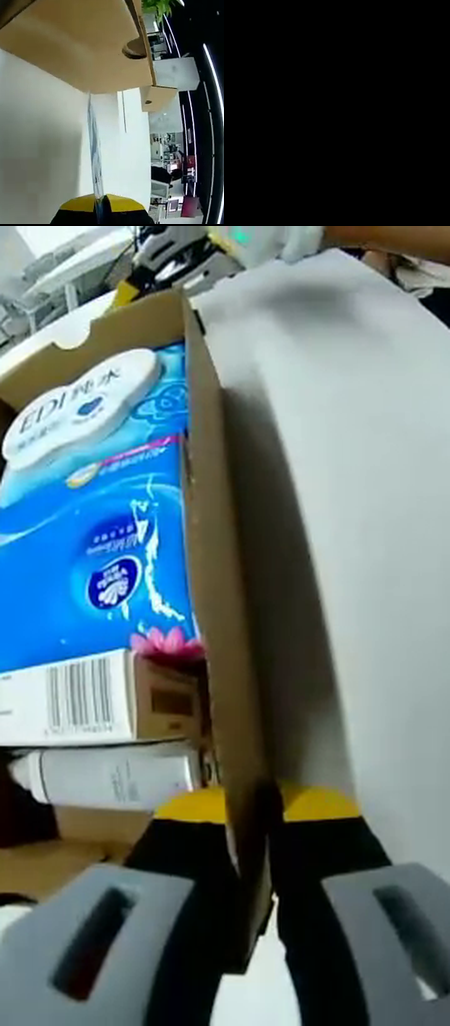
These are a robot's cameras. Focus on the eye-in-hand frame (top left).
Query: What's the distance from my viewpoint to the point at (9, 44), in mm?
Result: Roughly 84 millimetres.
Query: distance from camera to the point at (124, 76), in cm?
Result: About 15.6 centimetres from the camera.
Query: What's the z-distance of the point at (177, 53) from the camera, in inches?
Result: Around 190.9 inches.
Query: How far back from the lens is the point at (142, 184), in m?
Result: 0.562 metres, roughly.
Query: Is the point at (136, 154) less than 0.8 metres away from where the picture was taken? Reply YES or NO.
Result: YES
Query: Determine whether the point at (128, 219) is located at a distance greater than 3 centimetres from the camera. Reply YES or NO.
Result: YES
